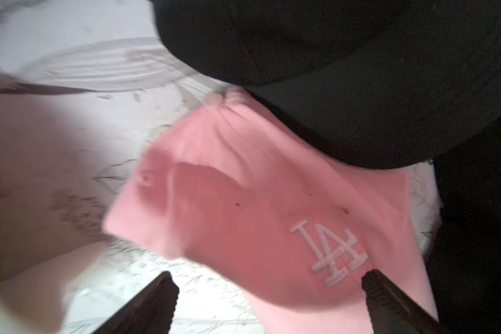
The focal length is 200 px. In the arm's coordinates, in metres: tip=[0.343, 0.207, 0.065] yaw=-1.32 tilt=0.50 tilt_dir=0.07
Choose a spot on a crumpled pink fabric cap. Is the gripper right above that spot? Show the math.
Crumpled pink fabric cap: pixel (251, 211)
Where the gripper would land: (267, 266)
Error right in the image ~ -0.009 m
Error up in the image ~ 0.026 m
Image right, in the arm's axes = (cos(yaw), sin(yaw)) = (cos(-1.32), sin(-1.32)) = (0.248, -0.969)
Image up, in the arm's axes = (-sin(yaw), cos(yaw)) = (0.969, 0.248)
Move = error right * image right + error up * image up = -0.009 * (0.248, -0.969) + 0.026 * (0.969, 0.248) = (0.023, 0.015) m
New position = tip + move = (0.343, 0.207) + (0.023, 0.015) = (0.366, 0.222) m
Length of the move = sqrt(0.023**2 + 0.015**2) = 0.027 m
Lined up (within 0.02 m)? 0.027 >= 0.02, so no
